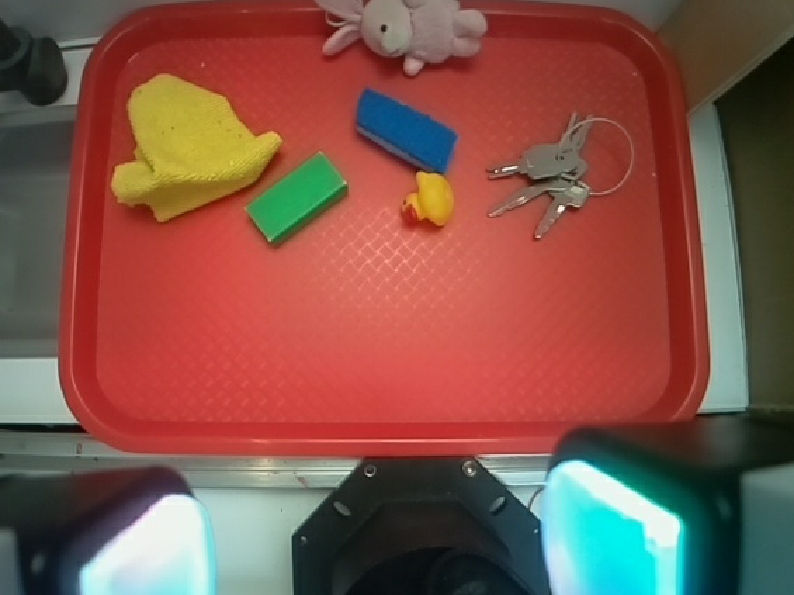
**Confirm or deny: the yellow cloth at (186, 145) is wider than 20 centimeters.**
No

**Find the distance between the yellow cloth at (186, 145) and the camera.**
Close to 26.9 centimeters.

